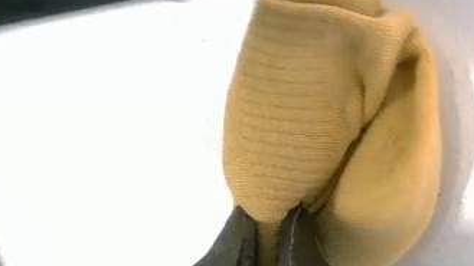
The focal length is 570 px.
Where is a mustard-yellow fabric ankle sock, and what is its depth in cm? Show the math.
Location: (332, 109)
Edges: (224, 147), (441, 147)
Apparent size = 441 - 224 = 217 px
Physical size ≈ 5.1 cm
Depth = focal length × physical size / apparent size = 570 × 5.1 / 217 = 13.4 cm
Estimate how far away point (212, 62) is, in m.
0.177
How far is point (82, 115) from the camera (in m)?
0.224
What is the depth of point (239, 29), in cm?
16.9
